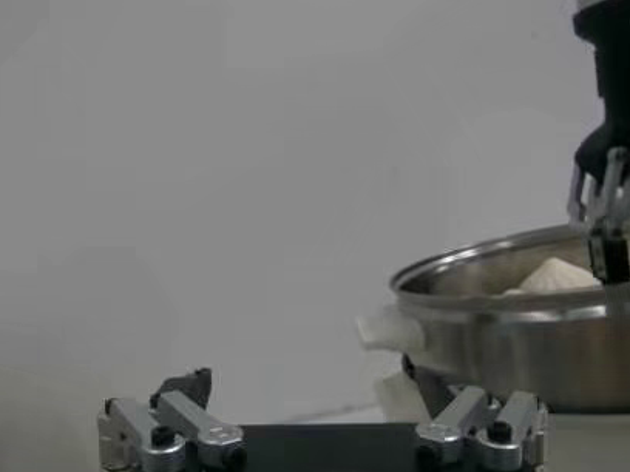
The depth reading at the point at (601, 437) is 0.291 m.
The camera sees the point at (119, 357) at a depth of 0.710 m.
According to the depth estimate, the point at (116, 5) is 0.688 m from the camera.
